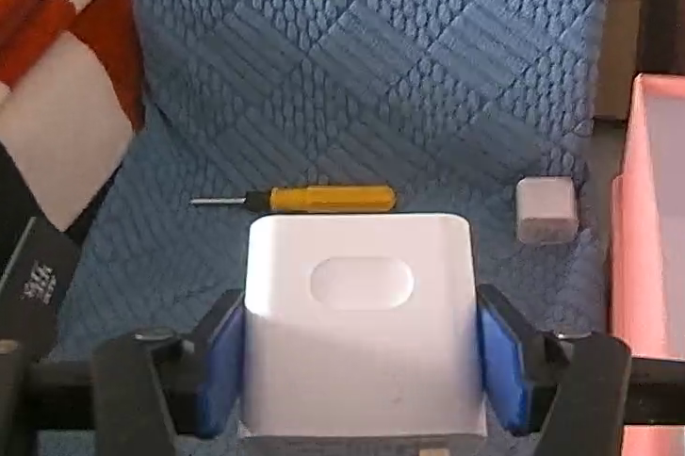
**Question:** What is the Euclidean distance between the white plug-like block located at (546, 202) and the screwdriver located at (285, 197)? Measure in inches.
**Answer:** 7.8 in

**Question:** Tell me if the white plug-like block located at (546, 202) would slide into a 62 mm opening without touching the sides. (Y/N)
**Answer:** Y

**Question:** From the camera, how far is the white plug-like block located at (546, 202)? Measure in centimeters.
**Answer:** 49.0 cm

